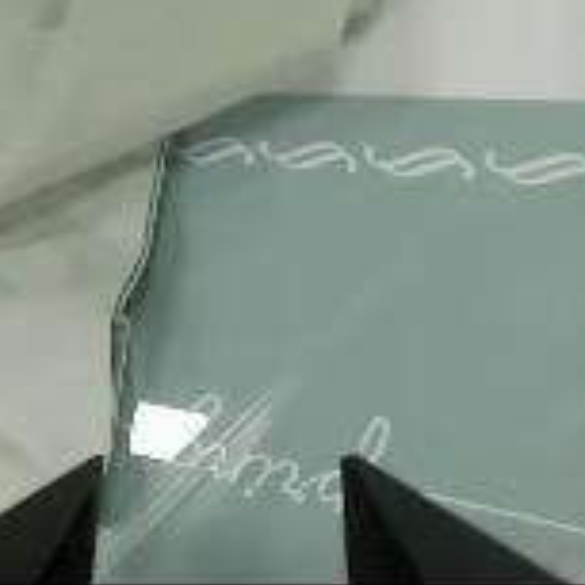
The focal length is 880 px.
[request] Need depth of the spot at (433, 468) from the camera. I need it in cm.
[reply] Roughly 31.5 centimeters from the viewpoint.
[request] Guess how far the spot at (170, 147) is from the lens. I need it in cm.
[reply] Approximately 30.4 centimeters.
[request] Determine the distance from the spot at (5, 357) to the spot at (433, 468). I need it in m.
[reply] It's about 0.188 meters.
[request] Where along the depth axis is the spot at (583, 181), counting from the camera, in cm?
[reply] Looks like 25.7 centimeters.
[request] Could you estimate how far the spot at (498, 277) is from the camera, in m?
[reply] The depth is 0.277 meters.
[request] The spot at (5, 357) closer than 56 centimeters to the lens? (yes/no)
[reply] yes
